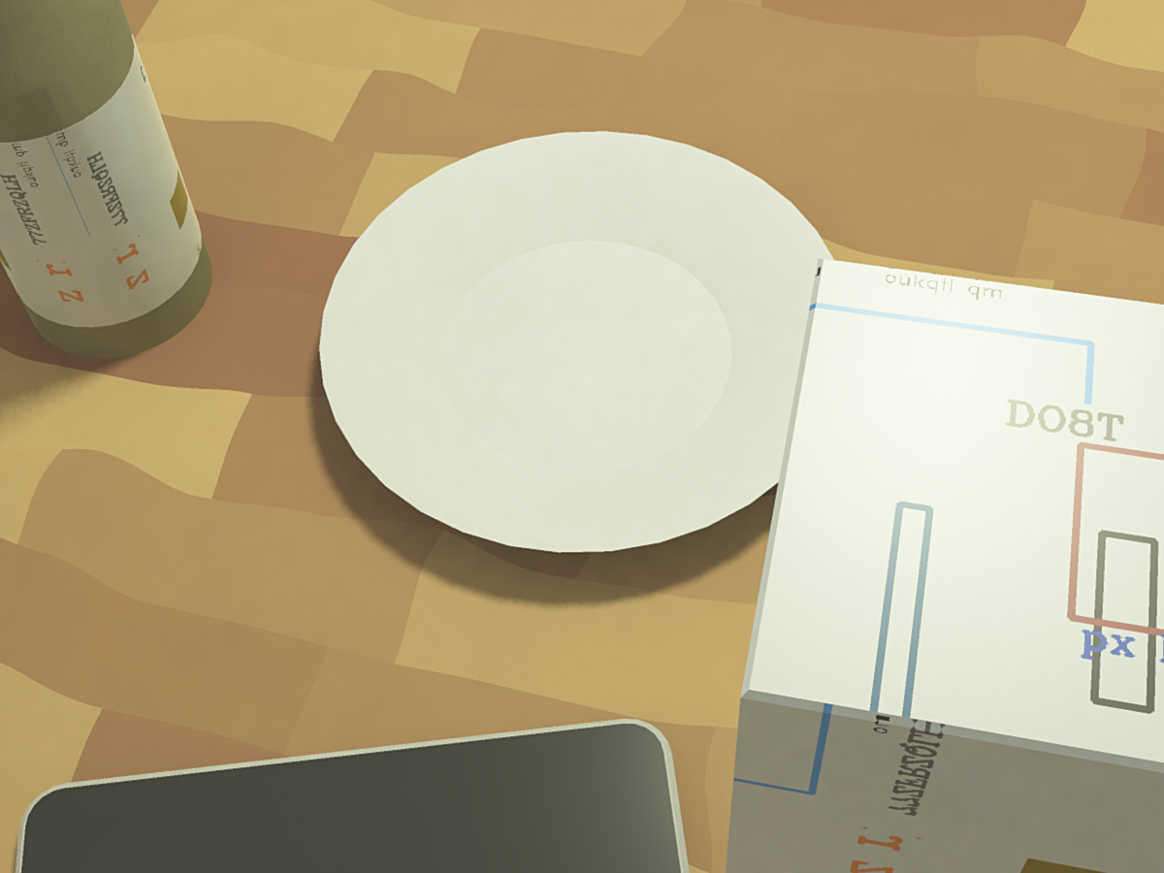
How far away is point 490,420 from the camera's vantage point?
460 millimetres

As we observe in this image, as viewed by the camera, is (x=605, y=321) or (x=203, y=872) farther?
(x=605, y=321)

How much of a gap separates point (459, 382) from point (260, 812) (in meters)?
0.14

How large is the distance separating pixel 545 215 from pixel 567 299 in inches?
1.19

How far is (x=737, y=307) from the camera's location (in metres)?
0.48

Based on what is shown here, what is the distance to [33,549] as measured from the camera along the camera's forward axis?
0.45 m

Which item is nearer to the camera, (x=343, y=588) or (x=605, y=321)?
(x=343, y=588)

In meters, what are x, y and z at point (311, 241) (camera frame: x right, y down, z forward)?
(-0.083, -0.060, 0.506)

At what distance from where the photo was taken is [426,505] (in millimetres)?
429

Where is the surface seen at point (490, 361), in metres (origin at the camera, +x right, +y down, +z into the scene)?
(-0.026, -0.022, 0.471)

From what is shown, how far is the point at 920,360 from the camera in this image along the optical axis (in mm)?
205

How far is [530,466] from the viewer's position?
0.45m

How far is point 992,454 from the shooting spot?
0.644 feet

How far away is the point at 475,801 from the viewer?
392 millimetres

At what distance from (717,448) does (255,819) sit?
15.3 cm

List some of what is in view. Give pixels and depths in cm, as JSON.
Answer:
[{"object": "plate", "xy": [574, 340], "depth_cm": 47.4}]

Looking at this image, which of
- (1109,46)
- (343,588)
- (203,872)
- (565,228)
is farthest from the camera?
(1109,46)

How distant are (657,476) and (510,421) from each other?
4.6 cm
